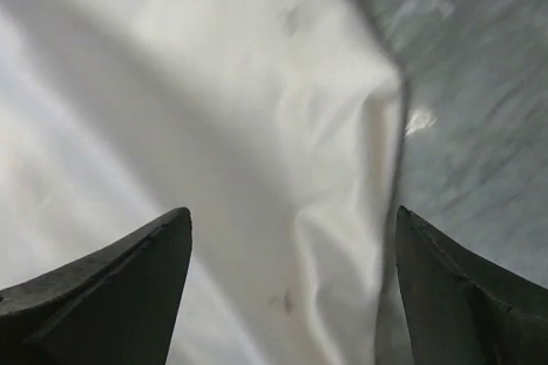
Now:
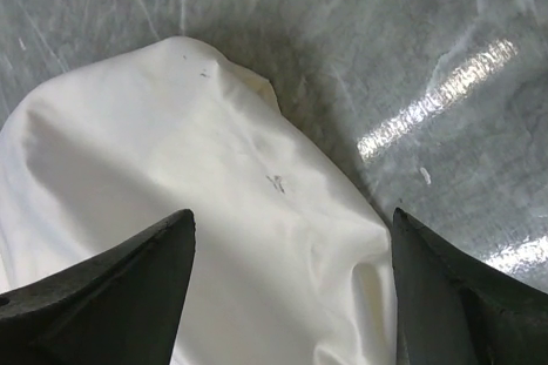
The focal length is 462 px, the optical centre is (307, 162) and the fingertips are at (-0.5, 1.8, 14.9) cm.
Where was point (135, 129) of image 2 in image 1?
out of view
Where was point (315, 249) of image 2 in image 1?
[313, 103]
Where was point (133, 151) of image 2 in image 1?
[122, 3]
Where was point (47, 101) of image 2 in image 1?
out of view
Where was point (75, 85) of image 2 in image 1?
out of view
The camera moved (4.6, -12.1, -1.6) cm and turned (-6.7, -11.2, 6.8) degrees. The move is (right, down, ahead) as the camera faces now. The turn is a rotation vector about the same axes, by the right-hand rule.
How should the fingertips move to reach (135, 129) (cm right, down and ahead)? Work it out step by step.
Same point in image 1: out of view, so can't triangulate
Depth by eye: about 30.4 cm
Right of the camera = (x - centre x) * depth / focal length = (135 - 307) * 30.4 / 462 = -11.3 cm
Down from the camera = (y - centre y) * depth / focal length = (129 - 162) * 30.4 / 462 = -2.2 cm
Offset = (right, down, depth) - fingertips = (-11.3, -2.2, 30.4) - (-0.5, 1.8, 14.9) = (-10.8, -4.0, 15.5) cm
Is that point where the fingertips would close? no
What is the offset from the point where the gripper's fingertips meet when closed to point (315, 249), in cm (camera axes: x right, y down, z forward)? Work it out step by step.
Same point in image 1: (313, 103)
Lens distortion: small
Without the rotation = (313, 103) rotated by (6.7, 11.2, -6.8) degrees = (395, 39)
Disparity in y = 39 - 249 = -210 px
Pixels from centre = 39 - 162 = -123 px
Depth = (focal length * move down - pixels from centre * move ahead) / disparity = (462 * (-12.1) - (-123) * (-1.6)) / (-210) = (-5590.2 - 196.8) / (-210) = -5787 / (-210) = 27.6 cm
Right of the camera = (x - centre x) * depth / focal length = (315 - 307) * 27.6 / 462 = 0.5 cm
Down from the camera = (y - centre y) * depth / focal length = (249 - 162) * 27.6 / 462 = 5.2 cm
Offset = (right, down, depth) - fingertips = (0.5, 5.2, 27.6) - (-0.5, 1.8, 14.9) = (1.0, 3.4, 12.7) cm
Is that point where the fingertips would close? no
